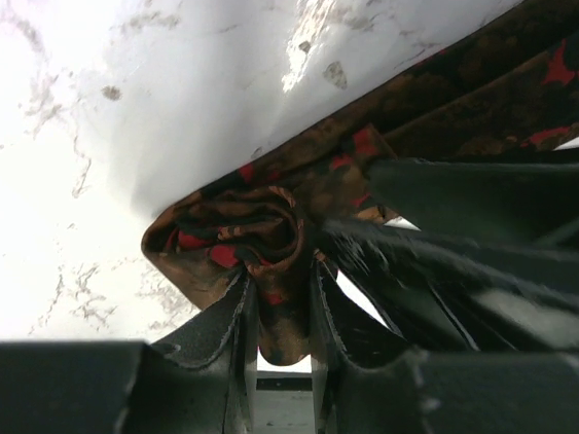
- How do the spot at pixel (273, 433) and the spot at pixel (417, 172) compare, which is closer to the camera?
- The spot at pixel (417, 172) is nearer the lens.
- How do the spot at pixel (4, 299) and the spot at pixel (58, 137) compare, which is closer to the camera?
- The spot at pixel (58, 137) is nearer the lens.
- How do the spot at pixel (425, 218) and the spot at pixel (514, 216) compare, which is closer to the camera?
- The spot at pixel (514, 216) is nearer the lens.
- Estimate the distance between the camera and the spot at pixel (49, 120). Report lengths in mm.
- 134 mm.
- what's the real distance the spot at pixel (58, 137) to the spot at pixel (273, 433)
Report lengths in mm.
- 339 mm
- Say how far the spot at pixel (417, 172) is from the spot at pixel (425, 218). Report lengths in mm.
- 18 mm
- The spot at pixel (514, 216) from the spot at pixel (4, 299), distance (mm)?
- 224 mm or so.
